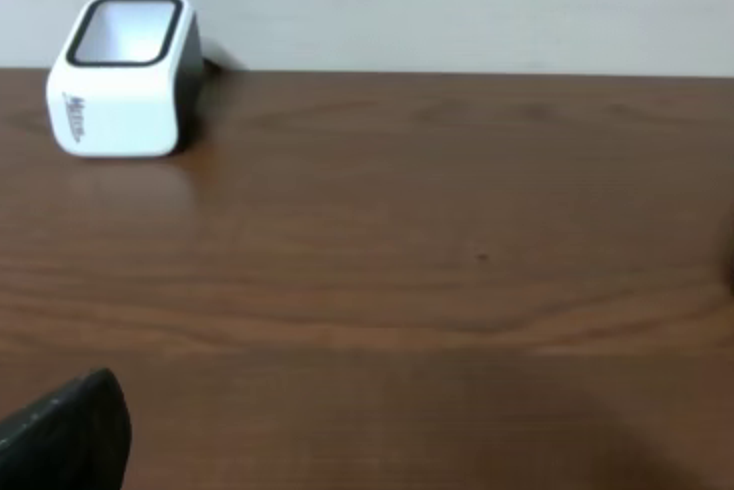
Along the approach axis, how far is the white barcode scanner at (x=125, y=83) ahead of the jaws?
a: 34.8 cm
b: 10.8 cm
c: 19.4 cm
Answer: a: 34.8 cm
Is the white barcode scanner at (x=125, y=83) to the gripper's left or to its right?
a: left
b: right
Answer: a: left
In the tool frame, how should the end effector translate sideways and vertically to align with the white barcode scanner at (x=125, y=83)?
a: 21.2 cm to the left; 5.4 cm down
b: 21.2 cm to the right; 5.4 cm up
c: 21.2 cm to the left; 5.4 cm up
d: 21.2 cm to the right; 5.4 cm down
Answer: a: 21.2 cm to the left; 5.4 cm down
